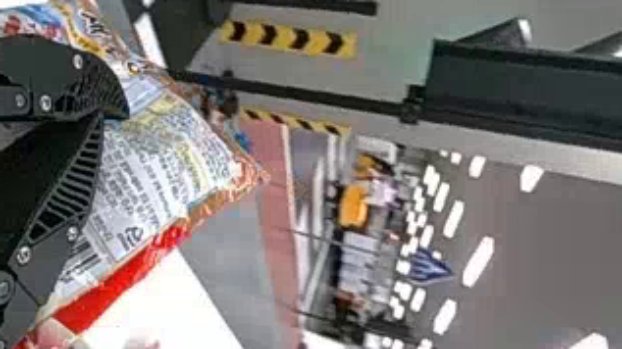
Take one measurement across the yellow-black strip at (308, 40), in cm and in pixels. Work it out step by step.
Actual size: about 79.8 cm
Opposite edges: (220, 32), (357, 46)
Apparent size = sqrt((357 - 220)^2 + (46 - 32)^2) = 138 px
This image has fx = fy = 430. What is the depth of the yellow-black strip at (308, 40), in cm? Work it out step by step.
Depth = focal length * actual size / apparent size = 430 * 79.8 / 138 = 248.7 cm
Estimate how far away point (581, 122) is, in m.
1.374
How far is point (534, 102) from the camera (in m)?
1.392
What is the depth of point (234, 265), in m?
3.626
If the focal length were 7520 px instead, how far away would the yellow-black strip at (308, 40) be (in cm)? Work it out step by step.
Depth = focal length * actual size / apparent size = 7520 * 79.8 / 138 = 4348.5 cm
